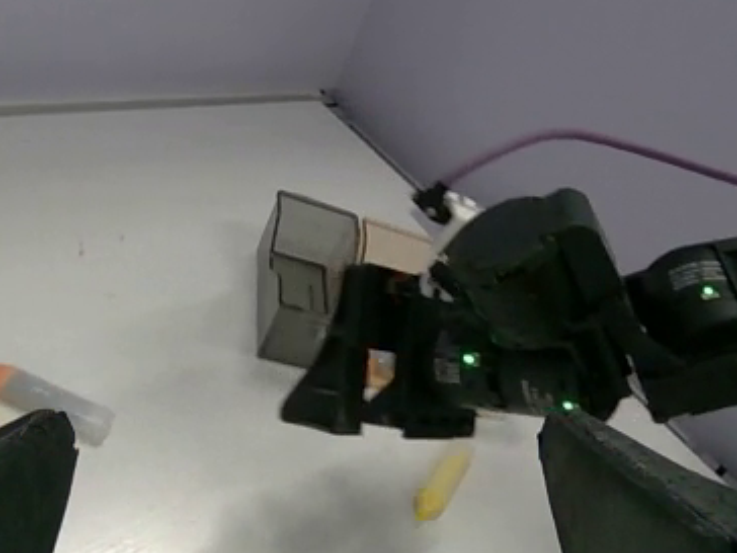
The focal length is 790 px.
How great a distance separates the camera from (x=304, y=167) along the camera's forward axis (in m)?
0.901

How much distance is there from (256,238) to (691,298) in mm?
467

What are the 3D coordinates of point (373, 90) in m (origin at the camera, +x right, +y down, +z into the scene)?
(0.006, -0.244, 1.070)

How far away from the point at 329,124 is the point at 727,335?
2.337 ft

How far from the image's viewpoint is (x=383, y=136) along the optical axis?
1.074 m

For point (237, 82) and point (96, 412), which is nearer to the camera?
point (96, 412)

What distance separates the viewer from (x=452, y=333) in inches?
17.38

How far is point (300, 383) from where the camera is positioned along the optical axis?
485 mm

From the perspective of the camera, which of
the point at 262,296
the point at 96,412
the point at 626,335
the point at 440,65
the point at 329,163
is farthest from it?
the point at 440,65

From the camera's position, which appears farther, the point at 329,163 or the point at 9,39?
the point at 329,163

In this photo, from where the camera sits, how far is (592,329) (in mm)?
384

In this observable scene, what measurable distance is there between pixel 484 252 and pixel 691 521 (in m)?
0.289

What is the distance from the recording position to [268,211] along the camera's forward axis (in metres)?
0.802

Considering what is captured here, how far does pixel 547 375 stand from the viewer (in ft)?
1.328

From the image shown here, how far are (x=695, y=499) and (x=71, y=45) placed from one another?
0.799m

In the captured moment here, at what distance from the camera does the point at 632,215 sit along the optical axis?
34.20 inches

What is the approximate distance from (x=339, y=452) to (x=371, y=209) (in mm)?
364

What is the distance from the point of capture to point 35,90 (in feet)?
2.563

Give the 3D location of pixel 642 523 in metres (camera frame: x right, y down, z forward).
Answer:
(0.036, 0.032, 0.102)

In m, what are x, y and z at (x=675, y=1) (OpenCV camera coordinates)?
(0.298, -0.266, 0.801)

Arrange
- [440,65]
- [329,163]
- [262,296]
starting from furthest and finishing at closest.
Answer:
[440,65], [329,163], [262,296]

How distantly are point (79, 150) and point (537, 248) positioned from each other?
1.720 feet
